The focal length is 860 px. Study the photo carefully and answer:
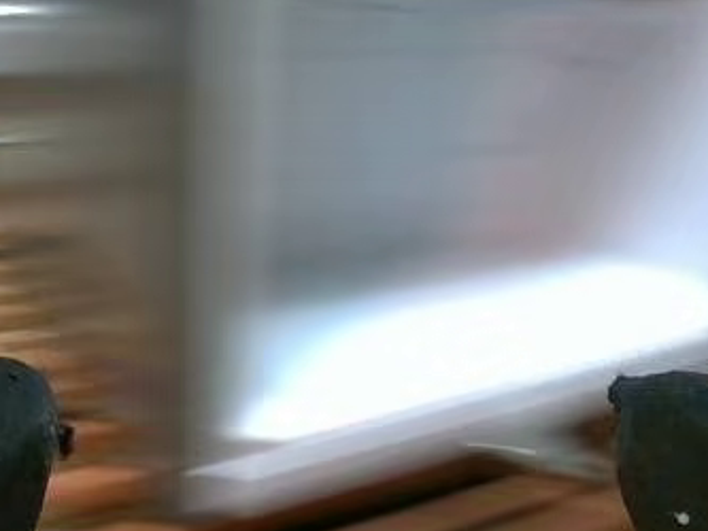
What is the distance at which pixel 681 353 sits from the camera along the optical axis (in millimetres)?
553

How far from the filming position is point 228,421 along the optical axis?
15.03 inches

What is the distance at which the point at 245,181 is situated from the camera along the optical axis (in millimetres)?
343

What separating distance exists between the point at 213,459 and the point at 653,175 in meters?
0.361

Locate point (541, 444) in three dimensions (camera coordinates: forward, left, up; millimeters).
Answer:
(484, -103, -100)

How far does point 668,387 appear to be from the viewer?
9.4 centimetres

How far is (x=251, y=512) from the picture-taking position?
1.324ft

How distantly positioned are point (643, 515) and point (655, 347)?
48.2 cm

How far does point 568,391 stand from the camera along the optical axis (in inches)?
19.73

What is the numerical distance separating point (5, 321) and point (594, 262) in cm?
41.8

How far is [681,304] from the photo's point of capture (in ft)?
1.895

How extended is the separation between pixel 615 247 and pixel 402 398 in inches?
9.72

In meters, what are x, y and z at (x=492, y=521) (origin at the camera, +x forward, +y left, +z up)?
(0.464, -0.074, -0.138)

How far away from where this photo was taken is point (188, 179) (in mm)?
359

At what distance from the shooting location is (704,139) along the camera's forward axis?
0.559m

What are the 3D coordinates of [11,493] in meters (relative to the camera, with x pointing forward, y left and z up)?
(0.082, 0.034, -0.023)
